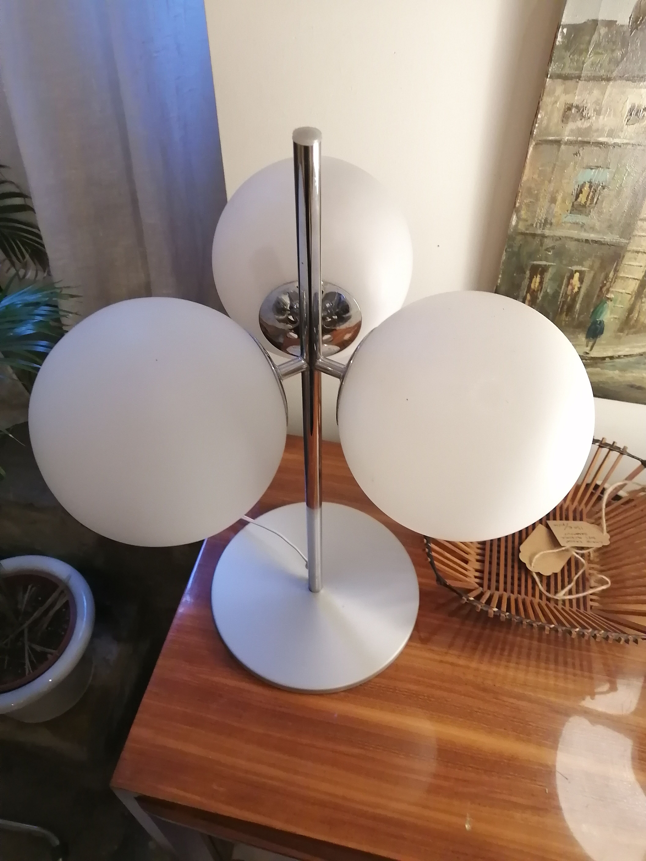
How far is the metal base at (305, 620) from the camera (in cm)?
83.1
